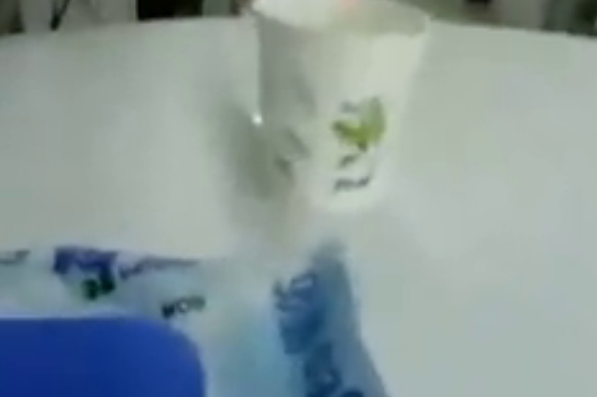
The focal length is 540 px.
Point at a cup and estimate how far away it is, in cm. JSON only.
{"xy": [339, 52], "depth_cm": 18.1}
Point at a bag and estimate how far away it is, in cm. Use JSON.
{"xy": [293, 385], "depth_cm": 13.4}
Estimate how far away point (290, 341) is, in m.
0.14
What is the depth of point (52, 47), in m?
0.36
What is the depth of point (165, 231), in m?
0.20
